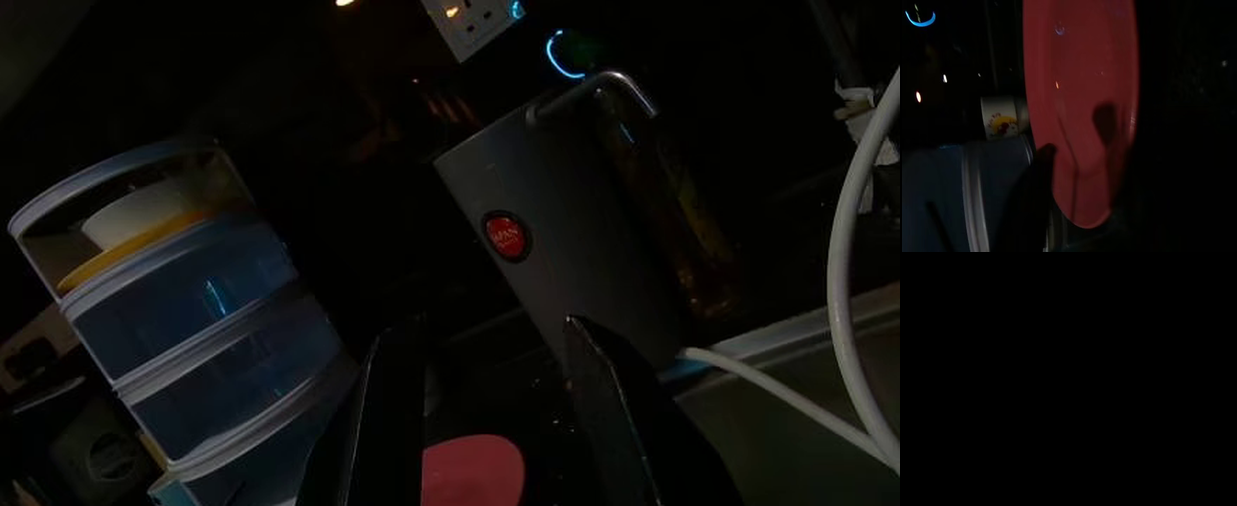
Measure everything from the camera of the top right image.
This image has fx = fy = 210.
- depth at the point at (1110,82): 13 centimetres
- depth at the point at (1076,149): 18 centimetres
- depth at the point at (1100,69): 14 centimetres
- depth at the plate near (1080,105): 18 centimetres
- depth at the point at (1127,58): 7 centimetres
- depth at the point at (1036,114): 24 centimetres
